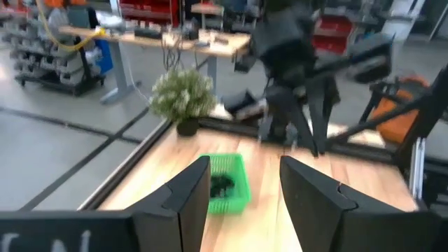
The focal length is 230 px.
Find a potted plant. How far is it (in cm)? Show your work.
Position in the image: (183, 100)
Endpoints: (158, 79), (207, 115)
Span in the image = sqrt((207 - 158)**2 + (115 - 79)**2) = 61 px
Real span ~ 17.0 cm
Distance from the camera = focal length * real span / span in the image = 230 * 17.0 / 61 = 64.1 cm
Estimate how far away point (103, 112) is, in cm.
243.6
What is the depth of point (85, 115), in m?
2.358
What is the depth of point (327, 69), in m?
0.242
